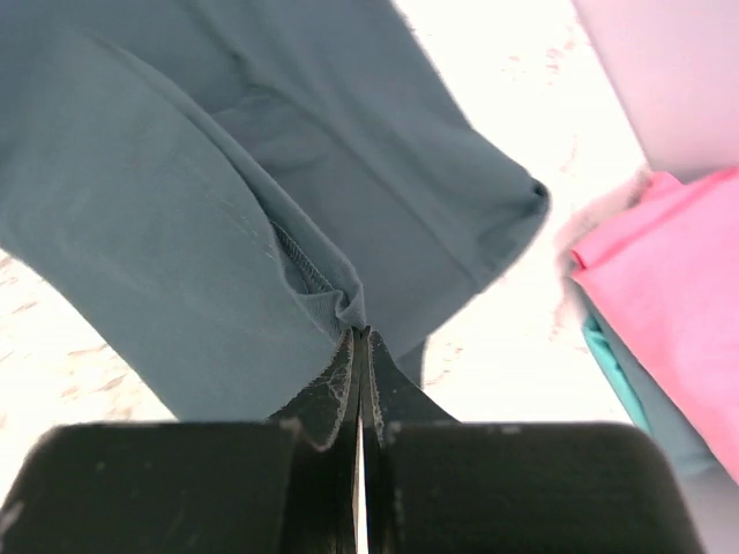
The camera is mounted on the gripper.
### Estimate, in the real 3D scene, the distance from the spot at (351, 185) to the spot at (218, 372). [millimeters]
About 158 mm.

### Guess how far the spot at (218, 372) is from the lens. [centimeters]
Close to 26.5 cm.

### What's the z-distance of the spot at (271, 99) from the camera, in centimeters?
The camera is 30.5 cm from the spot at (271, 99).

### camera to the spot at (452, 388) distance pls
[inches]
Roughly 14.3 in.

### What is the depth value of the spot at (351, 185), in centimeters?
Looks like 33.0 cm.

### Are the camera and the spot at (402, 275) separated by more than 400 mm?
no

